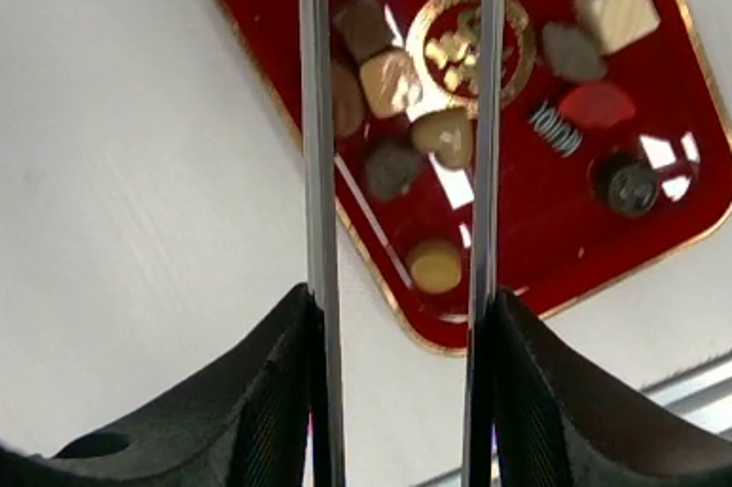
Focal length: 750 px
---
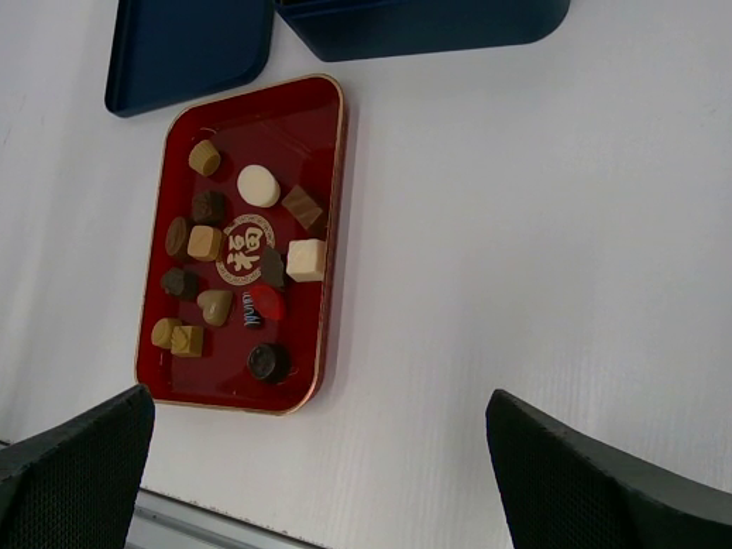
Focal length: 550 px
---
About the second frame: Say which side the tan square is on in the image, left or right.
left

